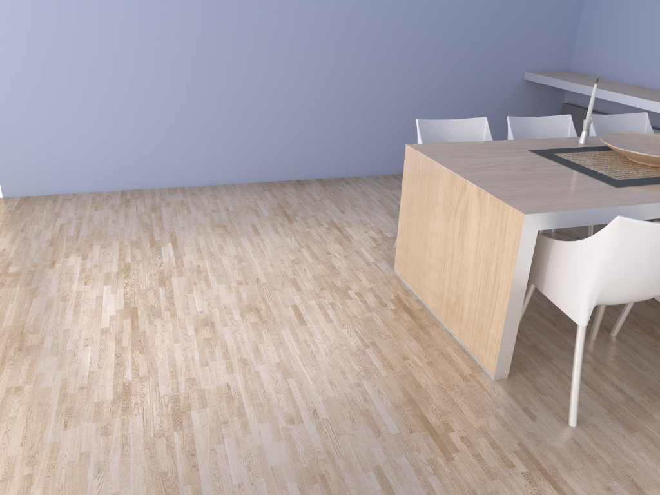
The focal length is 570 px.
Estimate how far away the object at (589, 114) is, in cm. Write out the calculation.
Endpoints: (598, 77), (582, 144)
True span: about 36.0 cm
Span in pixels = sqrt((598 - 582)^2 + (144 - 77)^2) = 69 px
Distance from the camera = focal length * true span / span in pixels = 570 * 36.0 / 69 = 297.4 cm
